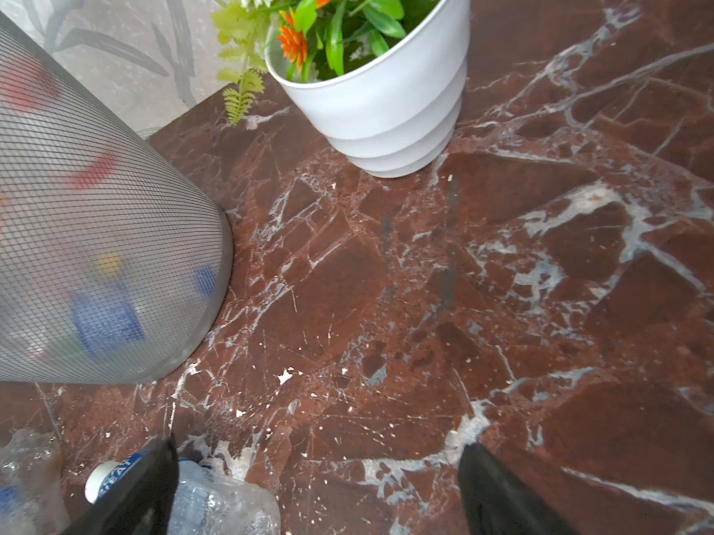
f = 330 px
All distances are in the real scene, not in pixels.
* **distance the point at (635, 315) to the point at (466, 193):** 4.6 inches
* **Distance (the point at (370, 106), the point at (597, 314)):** 6.6 inches
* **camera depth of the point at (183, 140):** 17.6 inches
